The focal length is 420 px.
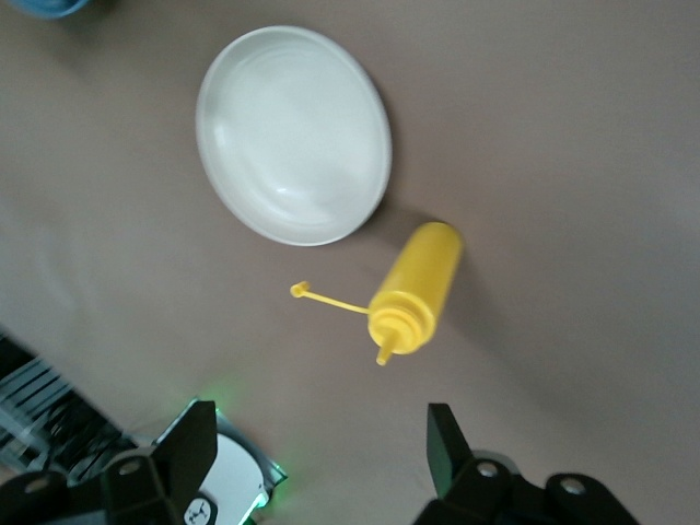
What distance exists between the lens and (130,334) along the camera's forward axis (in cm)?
66.9

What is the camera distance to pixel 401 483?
583 millimetres

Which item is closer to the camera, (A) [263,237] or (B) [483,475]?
(B) [483,475]

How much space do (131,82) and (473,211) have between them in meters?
0.393

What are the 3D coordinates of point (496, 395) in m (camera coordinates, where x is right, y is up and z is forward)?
(0.156, -0.143, 0.458)

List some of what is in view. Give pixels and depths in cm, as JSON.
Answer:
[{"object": "yellow bottle", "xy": [415, 291], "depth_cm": 29.6}]

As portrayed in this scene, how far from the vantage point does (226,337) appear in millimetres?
586

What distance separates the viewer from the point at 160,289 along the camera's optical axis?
23.43 inches

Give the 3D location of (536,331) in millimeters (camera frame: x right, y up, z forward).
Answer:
(179, -66, 410)

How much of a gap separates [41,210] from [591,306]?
72.7cm

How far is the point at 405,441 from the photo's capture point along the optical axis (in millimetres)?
543

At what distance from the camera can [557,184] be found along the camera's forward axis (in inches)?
13.75

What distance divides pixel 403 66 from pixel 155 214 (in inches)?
14.15

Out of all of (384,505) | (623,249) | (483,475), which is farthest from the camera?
(384,505)

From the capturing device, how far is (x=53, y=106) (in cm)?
52.2

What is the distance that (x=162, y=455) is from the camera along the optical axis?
4.59 inches

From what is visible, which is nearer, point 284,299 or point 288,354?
point 284,299

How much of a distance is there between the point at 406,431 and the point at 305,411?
146mm
